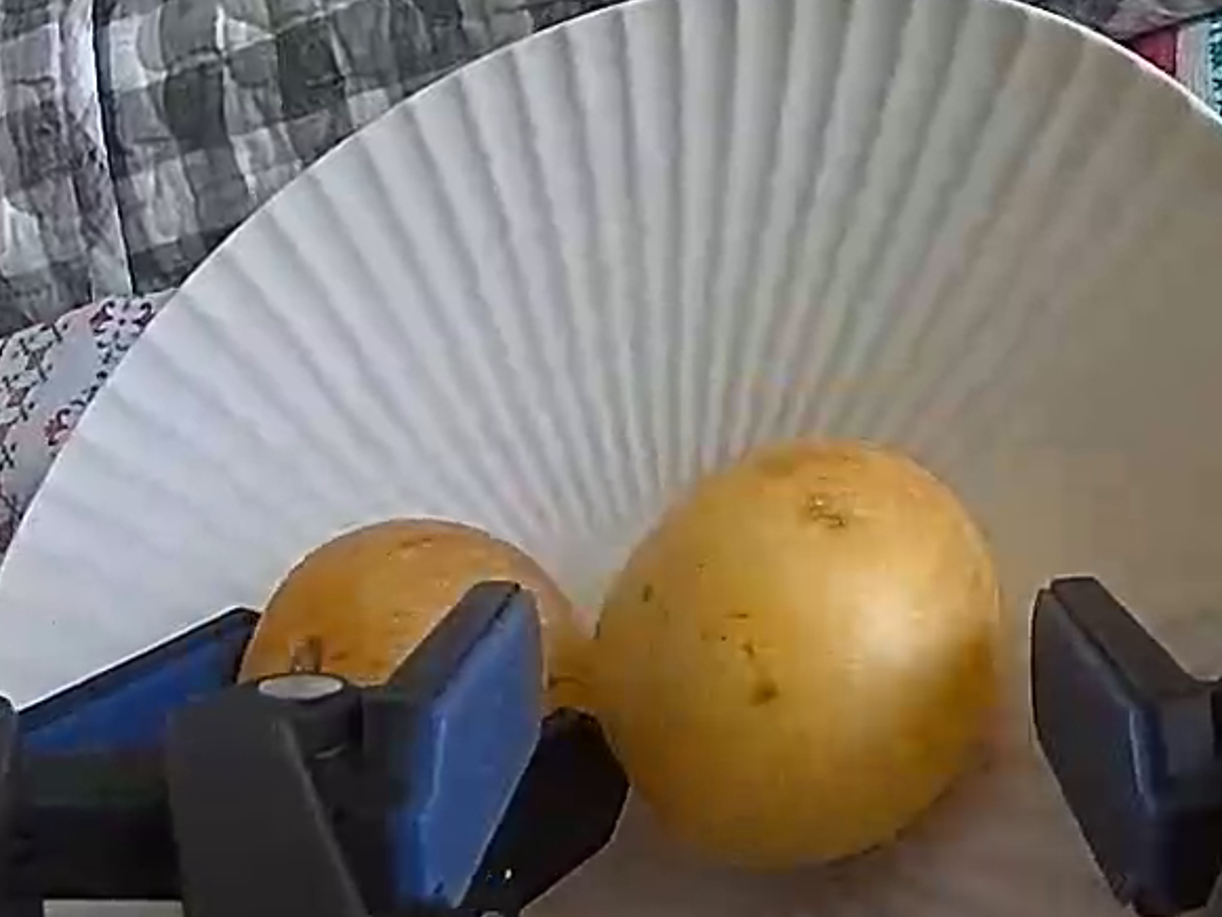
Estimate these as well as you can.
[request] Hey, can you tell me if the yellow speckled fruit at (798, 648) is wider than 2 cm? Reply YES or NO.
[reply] YES.
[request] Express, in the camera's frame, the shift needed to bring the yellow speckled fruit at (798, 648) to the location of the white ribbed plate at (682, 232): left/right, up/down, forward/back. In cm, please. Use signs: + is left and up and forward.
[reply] (1.6, 4.4, 7.2)
